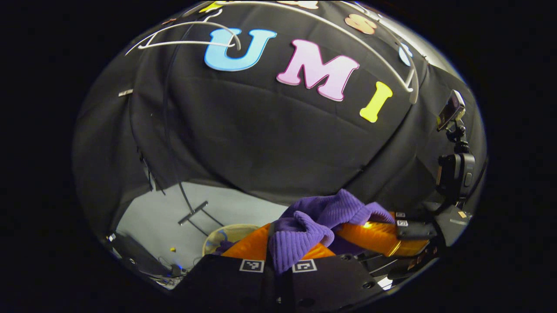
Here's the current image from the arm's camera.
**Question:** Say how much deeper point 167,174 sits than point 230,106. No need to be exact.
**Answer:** around 23 centimetres

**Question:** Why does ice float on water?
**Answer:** Ice floats because it is less dense than liquid water.

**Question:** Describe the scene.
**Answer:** A fisheye view shows an orange-fingered gripper with a purple ribbed knit item at its jaws. Behind it hangs a dark cloth backdrop with colourful letters, including a blue U, a pink M and a yellow I. A pale grey surface is visible at the lower left, and there is black equipment at the right.

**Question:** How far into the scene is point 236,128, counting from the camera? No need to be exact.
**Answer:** around 69 centimetres

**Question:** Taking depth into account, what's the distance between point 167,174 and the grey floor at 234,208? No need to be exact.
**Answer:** around 63 centimetres

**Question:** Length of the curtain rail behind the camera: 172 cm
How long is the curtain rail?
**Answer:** The curtain rail is 172 cm long.

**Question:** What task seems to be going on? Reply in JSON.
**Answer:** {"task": "gripping and moving a piece of knitted fabric"}

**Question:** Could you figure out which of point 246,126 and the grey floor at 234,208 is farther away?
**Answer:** the grey floor at 234,208

